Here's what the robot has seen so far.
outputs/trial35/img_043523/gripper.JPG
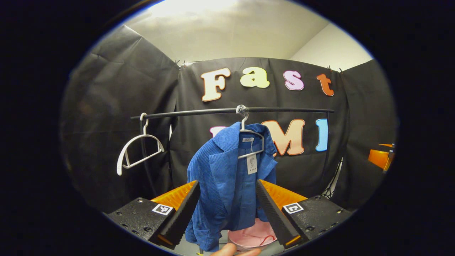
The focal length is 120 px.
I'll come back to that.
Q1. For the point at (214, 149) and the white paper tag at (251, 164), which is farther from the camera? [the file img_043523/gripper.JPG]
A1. Probably the white paper tag at (251, 164).

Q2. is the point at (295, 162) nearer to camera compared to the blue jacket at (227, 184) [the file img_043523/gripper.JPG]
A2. No.

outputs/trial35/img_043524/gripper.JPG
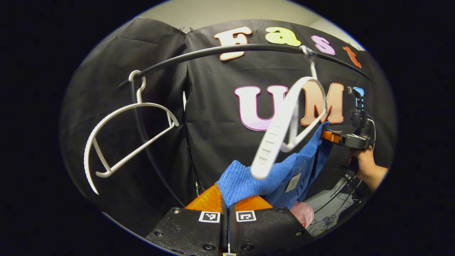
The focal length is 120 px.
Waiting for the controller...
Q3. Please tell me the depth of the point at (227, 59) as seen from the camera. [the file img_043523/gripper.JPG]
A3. Approximately 905 millimeters.

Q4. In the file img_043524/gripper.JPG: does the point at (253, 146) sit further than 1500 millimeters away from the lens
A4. No.

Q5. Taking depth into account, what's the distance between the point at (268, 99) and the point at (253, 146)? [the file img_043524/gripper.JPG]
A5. I'd say 334 millimeters.

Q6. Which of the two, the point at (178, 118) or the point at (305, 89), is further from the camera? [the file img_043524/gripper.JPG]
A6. The point at (178, 118) lies farther out.

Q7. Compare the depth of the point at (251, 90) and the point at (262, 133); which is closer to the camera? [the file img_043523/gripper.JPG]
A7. The point at (262, 133), it seems.

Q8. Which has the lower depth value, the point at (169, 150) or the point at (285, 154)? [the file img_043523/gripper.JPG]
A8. Should be the point at (285, 154).

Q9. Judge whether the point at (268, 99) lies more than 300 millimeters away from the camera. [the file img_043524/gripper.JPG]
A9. Yes.

